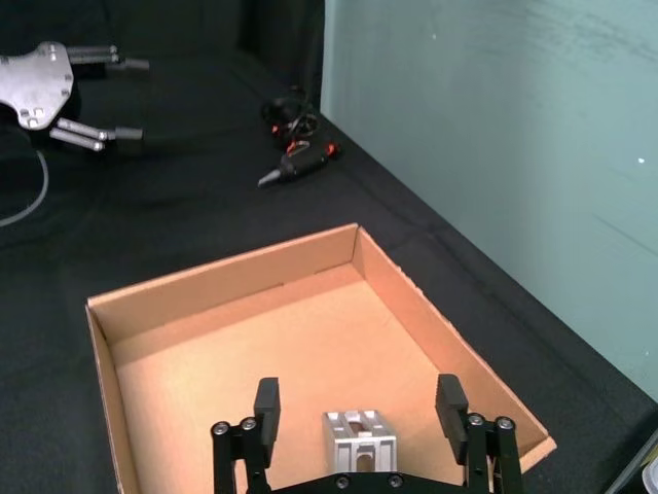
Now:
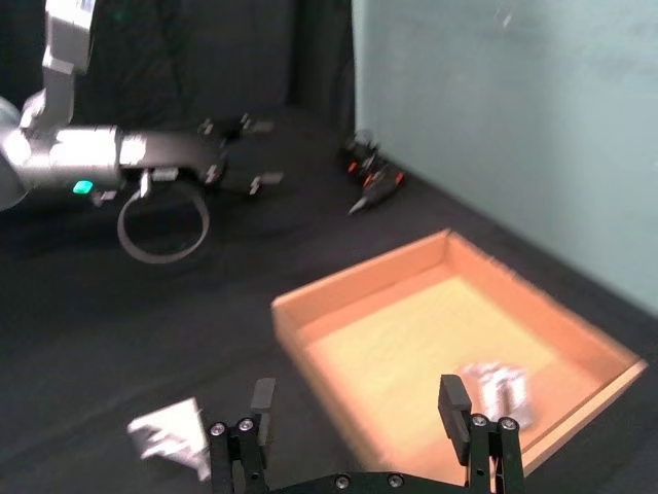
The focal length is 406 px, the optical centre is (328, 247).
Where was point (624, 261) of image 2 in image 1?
[584, 271]
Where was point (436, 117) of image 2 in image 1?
[406, 84]
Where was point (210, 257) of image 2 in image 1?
[59, 227]
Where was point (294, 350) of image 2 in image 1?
[105, 370]
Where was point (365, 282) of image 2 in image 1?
[235, 281]
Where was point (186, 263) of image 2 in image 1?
[25, 232]
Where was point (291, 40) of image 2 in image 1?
out of view
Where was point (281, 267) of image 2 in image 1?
[146, 248]
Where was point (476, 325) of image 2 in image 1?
[369, 351]
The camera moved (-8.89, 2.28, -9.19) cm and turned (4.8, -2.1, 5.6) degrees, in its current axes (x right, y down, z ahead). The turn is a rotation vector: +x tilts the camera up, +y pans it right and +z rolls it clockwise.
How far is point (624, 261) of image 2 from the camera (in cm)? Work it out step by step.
Match in image 1: (584, 271)
Lens distortion: small
Without the rotation = (584, 271) rotated by (-4.8, 2.1, -5.6) degrees = (610, 280)
Shift in y = 280 - 261 = 19 px
Pixels from centre = 280 - 247 = 33 px
Depth = (focal length * move down - pixels from centre * move ahead) / shift = (406 * 2.28 - 33 * (-9.19)) / 19 = (925.68 - (-303.27)) / 19 = 1228.95 / 19 = 64.7 cm
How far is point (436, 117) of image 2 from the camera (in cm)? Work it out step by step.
Match in image 1: (406, 84)
Lens distortion: small
Without the rotation = (406, 84) rotated by (-4.8, 2.1, -5.6) degrees = (405, 114)
Shift in x = 405 - 436 = -31 px
Pixels from centre = 405 - 328 = 77 px
Depth = (focal length * move right - pixels from centre * move ahead) / shift = (406 * (-8.89) - 77 * (-9.19)) / (-31) = (-3609.34 - (-707.63)) / (-31) = -2901.71 / (-31) = 93.6 cm
